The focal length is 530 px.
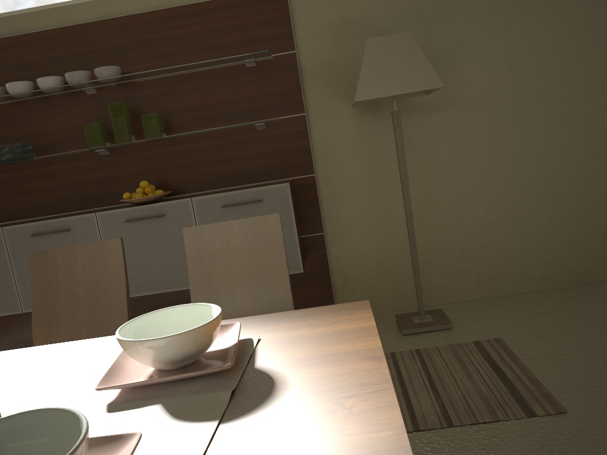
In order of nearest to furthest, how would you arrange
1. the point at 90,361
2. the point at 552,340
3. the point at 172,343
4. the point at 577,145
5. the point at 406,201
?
the point at 172,343
the point at 90,361
the point at 552,340
the point at 406,201
the point at 577,145

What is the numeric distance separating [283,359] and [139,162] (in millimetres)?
2758

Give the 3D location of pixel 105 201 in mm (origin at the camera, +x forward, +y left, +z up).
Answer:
(3624, 1367, 178)

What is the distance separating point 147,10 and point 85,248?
7.13 feet

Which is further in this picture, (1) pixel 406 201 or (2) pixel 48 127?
(2) pixel 48 127

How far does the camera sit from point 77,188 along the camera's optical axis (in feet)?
11.9

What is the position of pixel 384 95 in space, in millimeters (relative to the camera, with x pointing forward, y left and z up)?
(2939, -452, 741)

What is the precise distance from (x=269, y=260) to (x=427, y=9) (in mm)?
2338

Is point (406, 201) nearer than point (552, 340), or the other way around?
point (552, 340)

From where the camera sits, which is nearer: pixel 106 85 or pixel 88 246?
pixel 88 246

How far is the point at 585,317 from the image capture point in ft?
10.1

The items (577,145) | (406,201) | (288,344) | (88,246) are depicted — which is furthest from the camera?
(577,145)

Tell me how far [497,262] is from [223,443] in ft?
10.3

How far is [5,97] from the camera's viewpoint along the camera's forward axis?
3.31 m

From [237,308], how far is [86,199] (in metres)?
2.24

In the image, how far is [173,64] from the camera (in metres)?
3.46

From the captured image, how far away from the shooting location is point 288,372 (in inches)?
41.9

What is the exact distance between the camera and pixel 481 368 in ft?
8.71

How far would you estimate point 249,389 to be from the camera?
1016mm

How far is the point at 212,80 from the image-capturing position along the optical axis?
3469mm

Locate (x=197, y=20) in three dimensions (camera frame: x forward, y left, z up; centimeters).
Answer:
(341, 69, 134)

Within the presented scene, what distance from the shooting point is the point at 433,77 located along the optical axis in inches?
115

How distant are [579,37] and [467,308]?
1.90 meters
